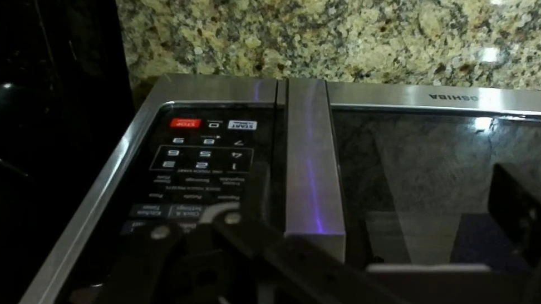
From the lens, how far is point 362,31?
1.150 feet

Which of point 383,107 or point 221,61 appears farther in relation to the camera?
point 221,61

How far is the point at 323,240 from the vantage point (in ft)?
0.52

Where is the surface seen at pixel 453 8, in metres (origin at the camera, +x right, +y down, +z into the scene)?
(0.157, -0.123, 0.335)

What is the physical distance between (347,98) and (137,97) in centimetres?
20.5

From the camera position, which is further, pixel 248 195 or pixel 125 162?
pixel 125 162

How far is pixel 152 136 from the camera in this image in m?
0.28

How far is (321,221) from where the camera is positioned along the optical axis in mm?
162

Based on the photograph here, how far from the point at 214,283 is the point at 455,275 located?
0.212ft

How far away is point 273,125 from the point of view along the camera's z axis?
292 millimetres

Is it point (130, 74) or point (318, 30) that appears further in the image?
point (130, 74)

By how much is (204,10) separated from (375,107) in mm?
166

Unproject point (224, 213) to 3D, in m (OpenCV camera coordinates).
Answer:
(-0.013, 0.017, 0.117)

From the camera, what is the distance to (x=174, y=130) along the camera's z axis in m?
0.29

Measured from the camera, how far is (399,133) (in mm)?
295

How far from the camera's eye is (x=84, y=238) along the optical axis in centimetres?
21.0

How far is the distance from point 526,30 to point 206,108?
28.7cm

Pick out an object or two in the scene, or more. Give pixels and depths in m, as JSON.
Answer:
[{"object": "vertical steel door handle", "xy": [311, 175], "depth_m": 0.185}]
